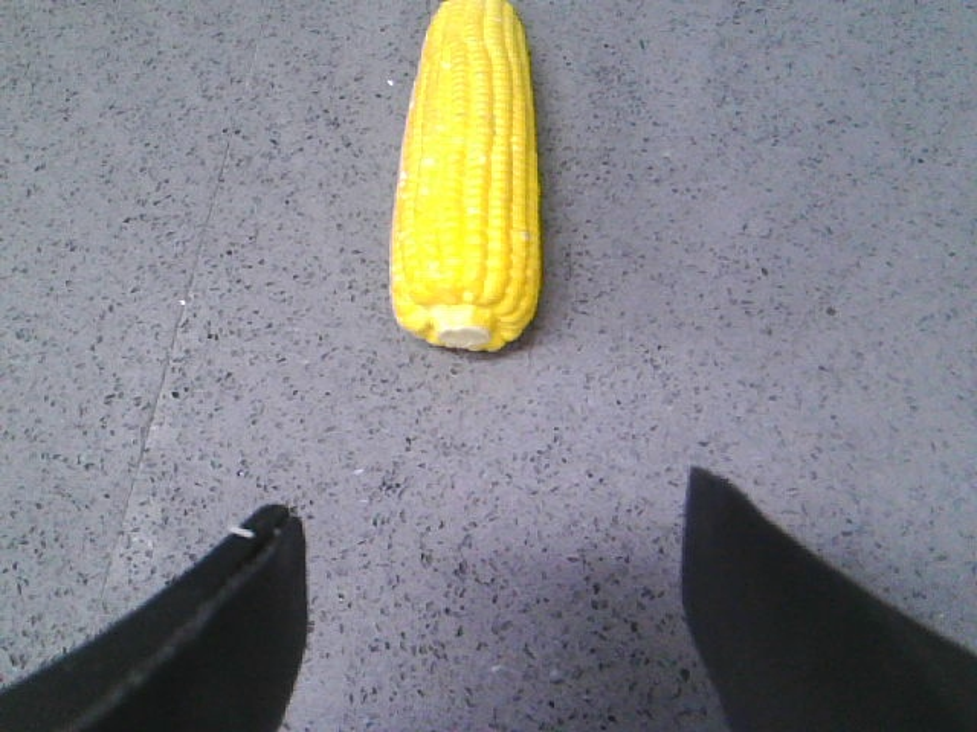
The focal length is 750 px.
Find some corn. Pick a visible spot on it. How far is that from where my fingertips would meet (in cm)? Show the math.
Where the fingertips would meet: pixel (503, 554), depth ≈ 11.7 cm
Corn: pixel (466, 252), depth ≈ 23.9 cm
Ahead = object depth - fingertip depth = 23.9 - 11.7 = 12.2 cm
Right of the fingertips ≈ -0.9 cm
Down from the fingertips ≈ -6.3 cm
Straight-line distance = sqrt(ahead^2 + right^2 + down^2) = sqrt(12.2^2 + (-0.9)^2 + (-6.3)^2) = 13.8 cm
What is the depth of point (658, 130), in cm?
32.1
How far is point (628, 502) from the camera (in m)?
0.243
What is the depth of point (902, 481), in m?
0.245
